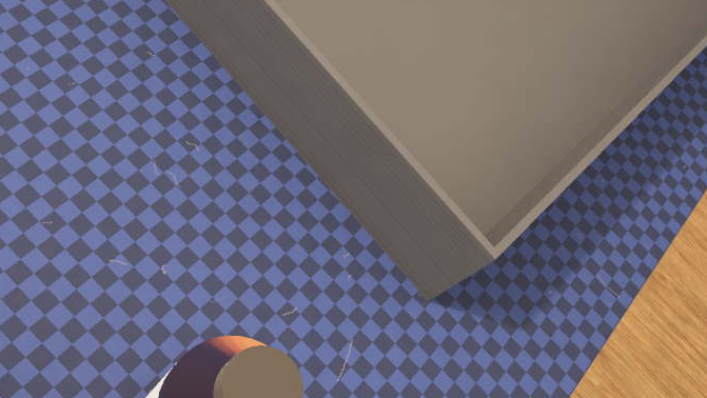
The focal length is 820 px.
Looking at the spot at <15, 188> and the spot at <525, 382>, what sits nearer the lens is the spot at <15, 188>.
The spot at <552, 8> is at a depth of 24.5 inches.
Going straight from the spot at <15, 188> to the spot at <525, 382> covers 12.0 inches.
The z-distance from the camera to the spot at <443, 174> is 20.5 inches.
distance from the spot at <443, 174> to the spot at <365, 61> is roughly 3.5 inches
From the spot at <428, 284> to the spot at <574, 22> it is 10.6 inches.
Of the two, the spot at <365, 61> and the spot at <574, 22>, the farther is the spot at <574, 22>.
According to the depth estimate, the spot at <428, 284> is 18.7 inches from the camera.
